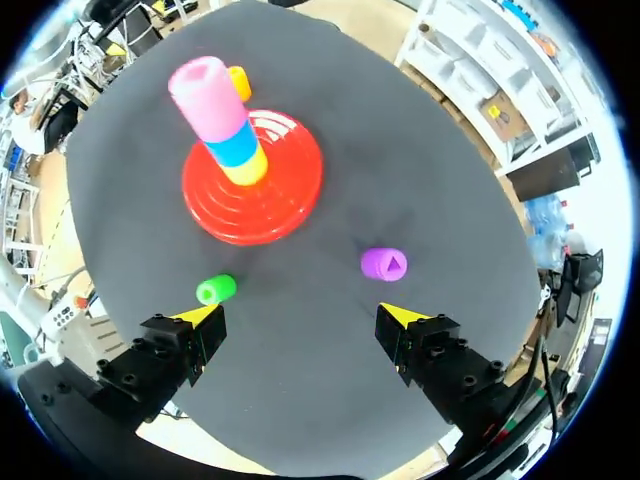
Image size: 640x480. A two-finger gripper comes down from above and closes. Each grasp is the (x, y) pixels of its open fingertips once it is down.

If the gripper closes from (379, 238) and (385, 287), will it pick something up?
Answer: Yes

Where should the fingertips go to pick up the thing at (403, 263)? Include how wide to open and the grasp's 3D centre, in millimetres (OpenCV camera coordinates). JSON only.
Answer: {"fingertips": [[378, 287], [382, 239]], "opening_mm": 52, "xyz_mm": [78, 32, 216]}

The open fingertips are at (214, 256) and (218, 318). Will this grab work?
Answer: Yes

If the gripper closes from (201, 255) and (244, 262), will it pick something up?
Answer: No

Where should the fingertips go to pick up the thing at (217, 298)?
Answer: [[212, 268], [227, 308]]

